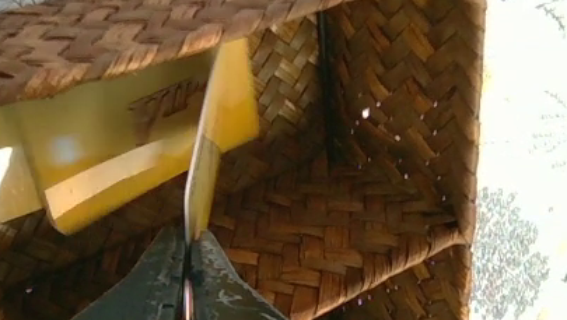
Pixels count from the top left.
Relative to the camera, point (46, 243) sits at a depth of 21 centimetres.
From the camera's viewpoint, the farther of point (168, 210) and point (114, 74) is point (168, 210).
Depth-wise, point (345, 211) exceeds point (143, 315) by 14 centimetres.
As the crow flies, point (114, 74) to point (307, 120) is 14 centimetres.
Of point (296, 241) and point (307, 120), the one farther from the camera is point (307, 120).
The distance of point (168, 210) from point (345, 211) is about 7 centimetres.
